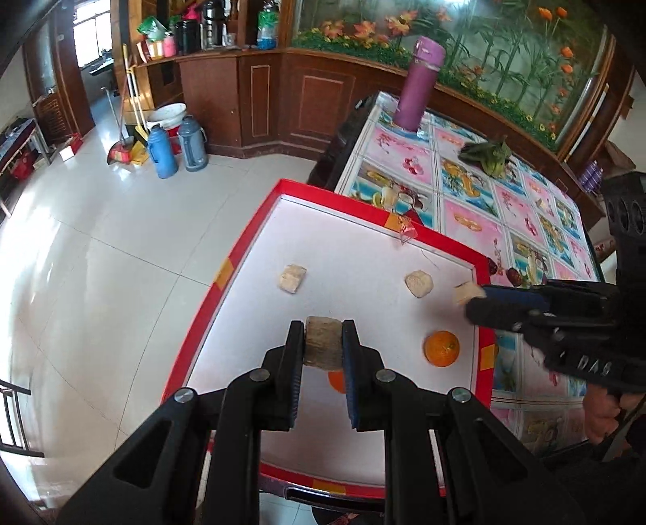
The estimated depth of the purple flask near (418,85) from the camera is 37.6 centimeters.
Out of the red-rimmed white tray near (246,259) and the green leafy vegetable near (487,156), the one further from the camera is the green leafy vegetable.
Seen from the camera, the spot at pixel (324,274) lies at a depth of 23.5 centimeters.
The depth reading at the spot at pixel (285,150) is 150.6 centimeters.
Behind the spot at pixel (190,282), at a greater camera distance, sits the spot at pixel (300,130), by 39.2 centimeters.
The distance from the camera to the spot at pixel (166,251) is 105.0 centimeters.
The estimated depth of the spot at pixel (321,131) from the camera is 135.6 centimeters.
